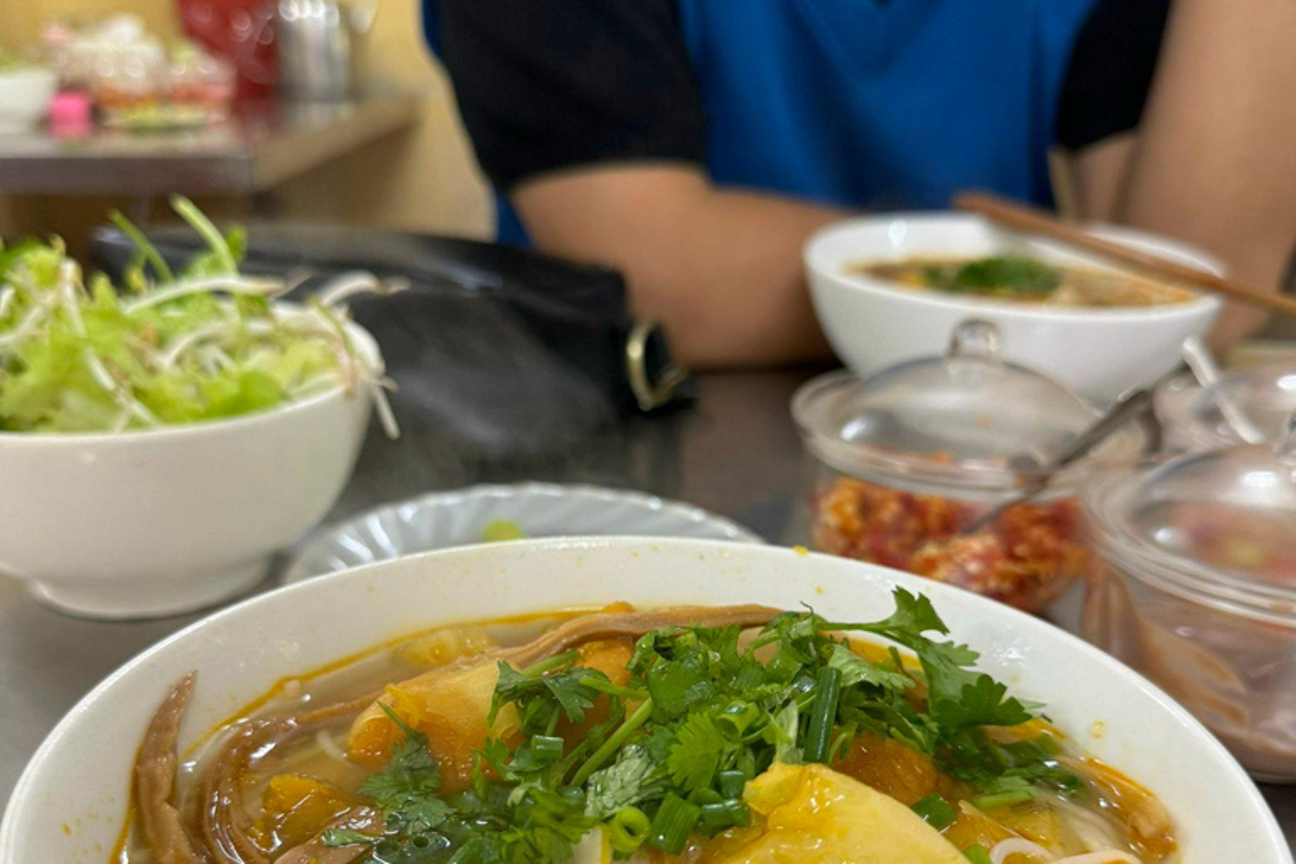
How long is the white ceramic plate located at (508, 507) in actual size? 15.1 centimetres
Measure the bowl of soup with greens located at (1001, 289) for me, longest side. 17.0 centimetres
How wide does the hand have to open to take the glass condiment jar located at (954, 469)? 9.3 centimetres
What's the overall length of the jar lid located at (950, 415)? 11.4 centimetres
